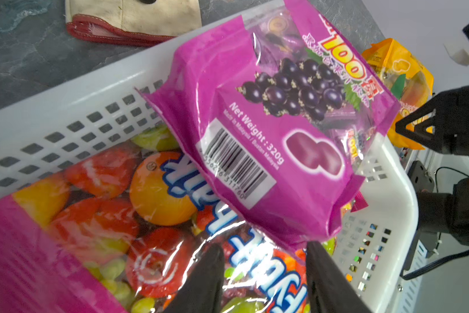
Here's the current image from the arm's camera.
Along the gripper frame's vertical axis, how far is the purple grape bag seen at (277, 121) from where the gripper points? 47 millimetres up.
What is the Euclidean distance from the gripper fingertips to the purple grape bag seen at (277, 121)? 64 millimetres.
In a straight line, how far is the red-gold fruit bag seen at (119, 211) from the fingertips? 93 millimetres.
